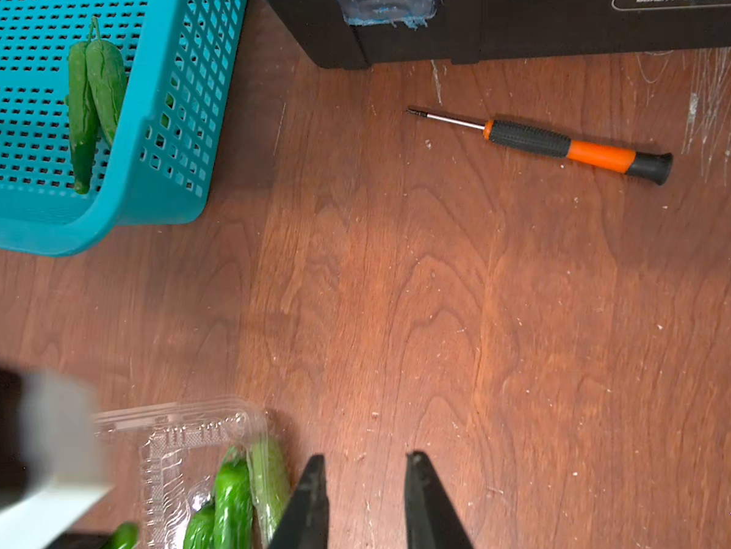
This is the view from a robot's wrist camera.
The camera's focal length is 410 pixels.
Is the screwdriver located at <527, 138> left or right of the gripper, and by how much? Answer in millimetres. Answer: right by 82
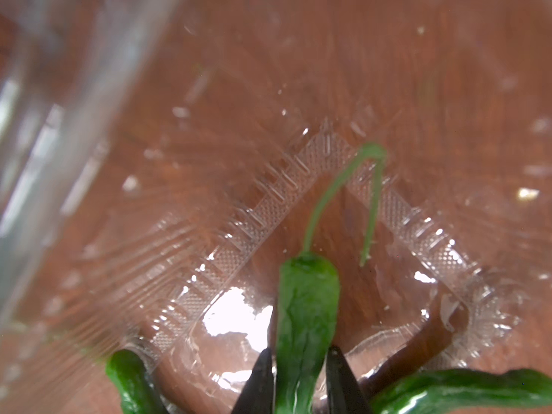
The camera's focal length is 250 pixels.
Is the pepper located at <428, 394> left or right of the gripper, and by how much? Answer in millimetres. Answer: right by 43
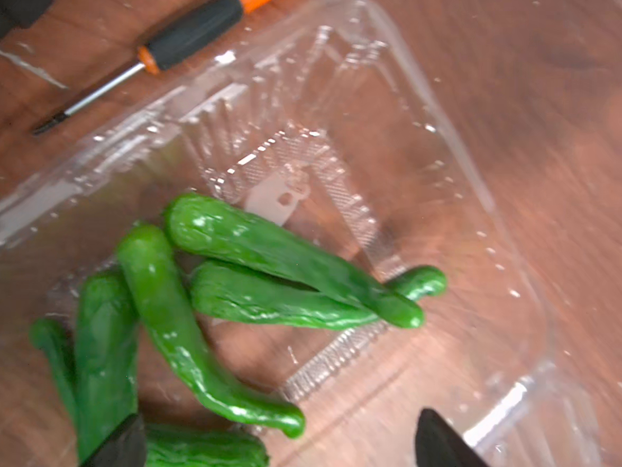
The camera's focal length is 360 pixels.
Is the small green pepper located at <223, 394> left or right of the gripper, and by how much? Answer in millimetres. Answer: left by 24
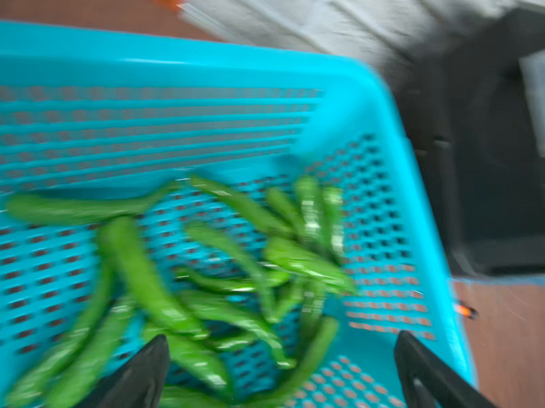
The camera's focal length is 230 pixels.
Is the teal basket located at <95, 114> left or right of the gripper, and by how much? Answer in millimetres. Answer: left by 102
